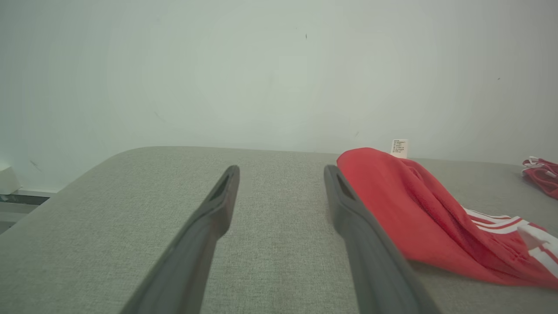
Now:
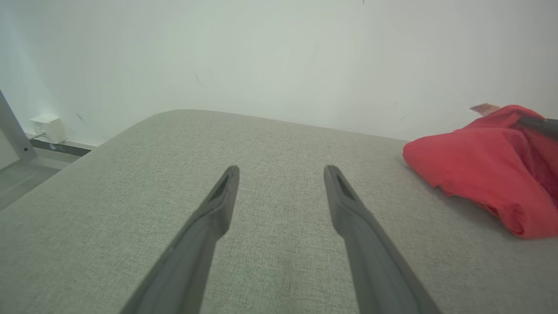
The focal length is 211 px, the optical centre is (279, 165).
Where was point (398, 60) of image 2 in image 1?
[342, 85]
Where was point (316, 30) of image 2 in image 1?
[265, 64]
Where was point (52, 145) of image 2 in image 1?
[3, 196]
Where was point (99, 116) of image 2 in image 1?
[55, 161]
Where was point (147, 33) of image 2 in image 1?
[102, 76]
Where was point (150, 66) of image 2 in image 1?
[106, 107]
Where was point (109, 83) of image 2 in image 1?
[64, 127]
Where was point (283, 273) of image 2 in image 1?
[239, 301]
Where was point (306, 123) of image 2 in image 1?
[268, 147]
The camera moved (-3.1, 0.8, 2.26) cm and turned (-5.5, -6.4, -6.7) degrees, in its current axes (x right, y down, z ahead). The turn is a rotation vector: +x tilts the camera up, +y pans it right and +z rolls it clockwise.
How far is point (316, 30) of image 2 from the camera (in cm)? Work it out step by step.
In image 1: (265, 64)
Lens distortion: small
Without the rotation = (265, 64) rotated by (5.5, 6.4, 6.7) degrees = (302, 38)
Shift in x = 302 - 316 = -14 px
Pixels from centre = 302 - 279 = 23 px
Depth = (focal length × move right - pixels from centre × move ahead) / shift = (211 × (-3.1) - 23 × 2.26) / (-14) = (-654.1 - 51.98) / (-14) = -706.08 / (-14) = 50.4 cm
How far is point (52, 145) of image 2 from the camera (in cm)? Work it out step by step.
In image 1: (3, 196)
Lens distortion: too large to triangulate
Depth ≈ 73.7 cm
